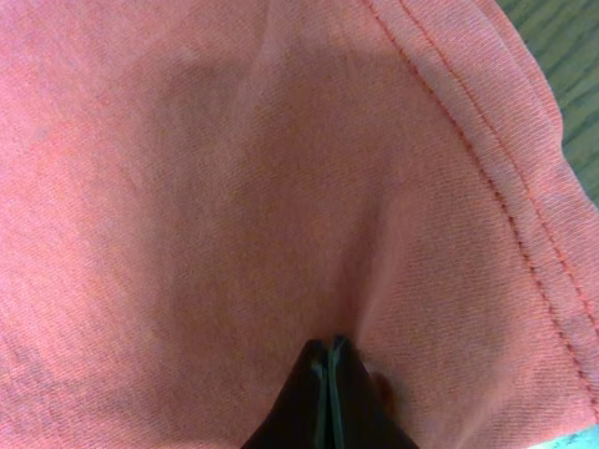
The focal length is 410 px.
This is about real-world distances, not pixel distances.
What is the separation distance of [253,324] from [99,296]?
0.130 feet

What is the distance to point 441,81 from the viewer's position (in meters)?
0.09

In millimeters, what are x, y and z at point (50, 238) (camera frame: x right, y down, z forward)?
(-62, 4, 104)

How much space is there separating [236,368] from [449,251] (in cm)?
5.8

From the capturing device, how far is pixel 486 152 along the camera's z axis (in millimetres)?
84

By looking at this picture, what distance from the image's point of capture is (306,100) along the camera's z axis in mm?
91

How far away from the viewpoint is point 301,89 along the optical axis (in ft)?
0.30

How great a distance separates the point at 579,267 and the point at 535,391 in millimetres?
29

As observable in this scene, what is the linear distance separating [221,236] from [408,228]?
0.142ft

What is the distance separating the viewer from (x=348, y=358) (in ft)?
0.27

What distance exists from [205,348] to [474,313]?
64mm

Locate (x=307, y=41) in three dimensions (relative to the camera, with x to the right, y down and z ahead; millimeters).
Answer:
(2, -41, 90)

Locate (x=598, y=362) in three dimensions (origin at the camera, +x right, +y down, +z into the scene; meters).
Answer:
(0.066, 0.031, 0.085)

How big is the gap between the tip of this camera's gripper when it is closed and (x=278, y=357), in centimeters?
1.2

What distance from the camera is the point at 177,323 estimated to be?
0.10 m

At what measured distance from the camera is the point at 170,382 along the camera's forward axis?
102mm

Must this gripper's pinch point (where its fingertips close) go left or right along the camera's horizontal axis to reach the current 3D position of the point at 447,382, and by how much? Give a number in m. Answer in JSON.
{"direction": "right", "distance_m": 0.028}

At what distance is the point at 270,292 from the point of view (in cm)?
9.6

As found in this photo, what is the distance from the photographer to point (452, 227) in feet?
0.28

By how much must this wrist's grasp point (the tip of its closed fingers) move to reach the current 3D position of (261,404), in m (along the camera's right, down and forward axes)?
(-0.015, 0.010, 0.005)

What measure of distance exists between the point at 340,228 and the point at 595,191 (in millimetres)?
57
